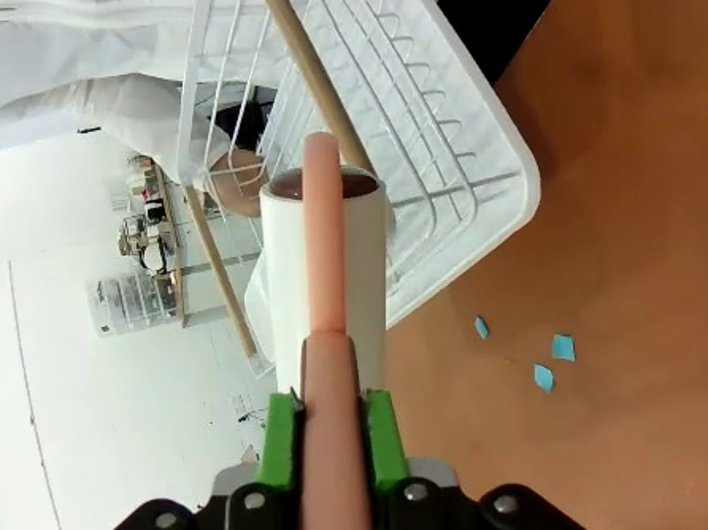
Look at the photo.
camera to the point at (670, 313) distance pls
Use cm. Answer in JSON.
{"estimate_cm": 37.5}
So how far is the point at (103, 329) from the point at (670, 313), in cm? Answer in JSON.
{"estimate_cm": 505.4}
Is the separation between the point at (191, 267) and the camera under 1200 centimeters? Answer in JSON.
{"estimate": true}
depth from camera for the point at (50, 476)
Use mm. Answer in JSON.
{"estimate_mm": 4068}
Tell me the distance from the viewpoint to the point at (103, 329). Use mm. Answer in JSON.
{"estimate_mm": 4763}
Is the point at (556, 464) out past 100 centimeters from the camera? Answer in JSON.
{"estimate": false}
